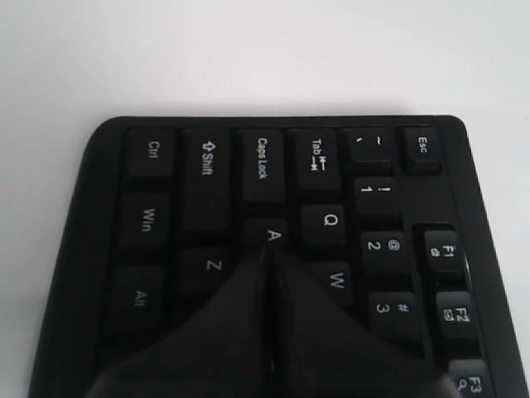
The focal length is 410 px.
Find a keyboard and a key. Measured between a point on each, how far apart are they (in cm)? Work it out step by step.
Keyboard: pixel (374, 198), depth ≈ 13.7 cm
Key: pixel (394, 321), depth ≈ 12.2 cm
Offset in the image plane ≈ 3.6 cm
Depth offset = 13.7 − 12.2 = 1.5 cm
Straight-line distance = √(offset in the image plane² + depth offset²) = √(3.6² + 1.5²) = 3.9 cm
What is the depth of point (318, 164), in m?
0.141
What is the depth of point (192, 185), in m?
0.136
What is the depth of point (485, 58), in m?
0.191
